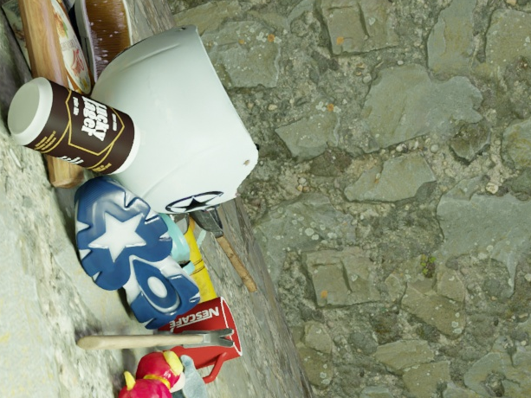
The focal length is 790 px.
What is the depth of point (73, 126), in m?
0.790
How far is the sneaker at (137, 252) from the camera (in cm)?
96.4
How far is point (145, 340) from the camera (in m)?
0.908
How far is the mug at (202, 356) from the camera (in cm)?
111.4
